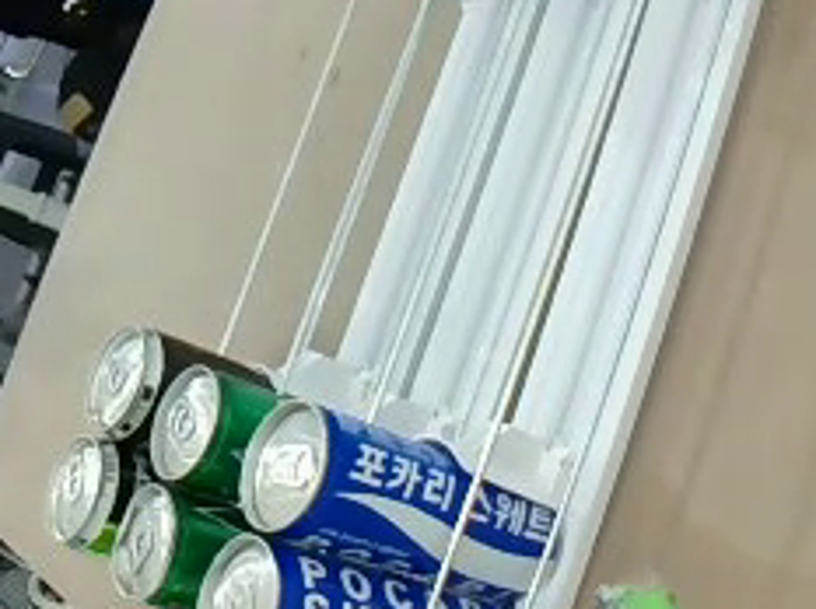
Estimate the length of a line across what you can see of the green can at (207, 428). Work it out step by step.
Physical size ~ 5.3 cm
Edges: (181, 493), (229, 376)
Size in the image = sqrt((229 - 181)**2 + (493 - 376)**2) = 126 px
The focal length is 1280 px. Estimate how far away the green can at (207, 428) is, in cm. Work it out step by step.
Depth = focal length * physical size / size in the image = 1280 * 5.3 / 126 = 53.8 cm
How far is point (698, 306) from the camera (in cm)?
52.6
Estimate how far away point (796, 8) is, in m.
0.53
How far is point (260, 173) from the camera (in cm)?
86.4
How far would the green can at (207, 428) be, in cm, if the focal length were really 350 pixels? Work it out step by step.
Depth = focal length * physical size / size in the image = 350 * 5.3 / 126 = 14.7 cm
